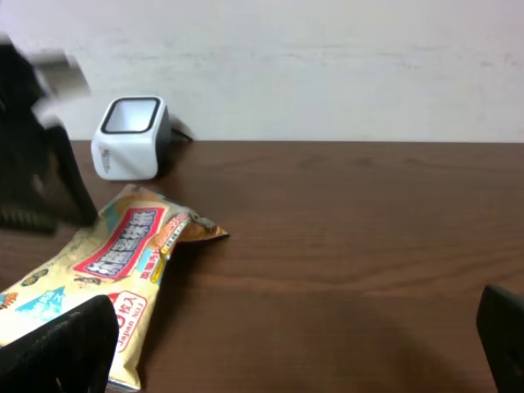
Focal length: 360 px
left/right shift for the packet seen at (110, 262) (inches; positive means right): -6
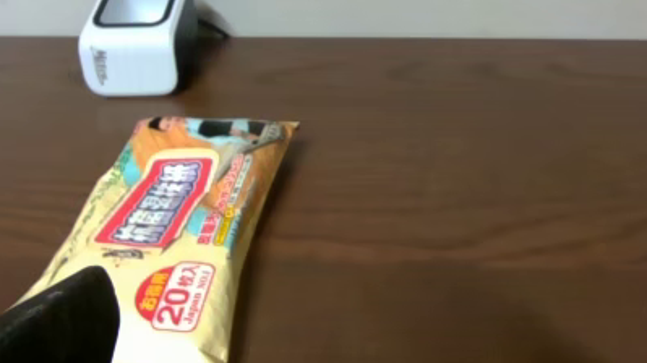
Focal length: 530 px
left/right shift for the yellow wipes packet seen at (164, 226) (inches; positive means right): -5
